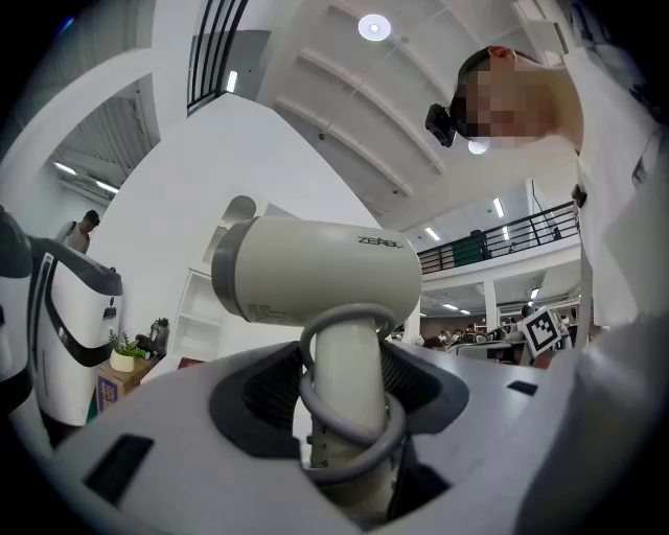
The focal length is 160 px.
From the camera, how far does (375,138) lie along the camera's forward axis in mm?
3815

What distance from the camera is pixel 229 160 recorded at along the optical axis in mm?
1188

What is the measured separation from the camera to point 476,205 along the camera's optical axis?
3810mm

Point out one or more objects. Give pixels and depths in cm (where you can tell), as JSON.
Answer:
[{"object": "cream plastic hair dryer", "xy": [313, 275], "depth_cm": 7.2}, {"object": "grey cord", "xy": [353, 312]}]

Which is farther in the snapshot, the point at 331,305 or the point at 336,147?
the point at 336,147

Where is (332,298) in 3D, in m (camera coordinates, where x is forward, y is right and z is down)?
(0.073, -0.002, 0.016)

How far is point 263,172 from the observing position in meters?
1.38

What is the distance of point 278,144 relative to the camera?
1.56 m

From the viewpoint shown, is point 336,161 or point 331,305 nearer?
point 331,305

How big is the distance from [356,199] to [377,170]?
3456 mm

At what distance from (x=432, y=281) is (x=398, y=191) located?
3324 mm

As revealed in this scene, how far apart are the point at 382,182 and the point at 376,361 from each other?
5868mm

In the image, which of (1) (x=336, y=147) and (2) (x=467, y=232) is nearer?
(1) (x=336, y=147)

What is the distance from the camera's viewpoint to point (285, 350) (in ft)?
0.24

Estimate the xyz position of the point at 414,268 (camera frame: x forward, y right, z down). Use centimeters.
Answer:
(8.1, 4.2, 0.1)

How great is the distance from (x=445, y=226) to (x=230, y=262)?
256.75 inches

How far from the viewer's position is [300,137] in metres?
1.82

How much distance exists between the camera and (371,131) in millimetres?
3646
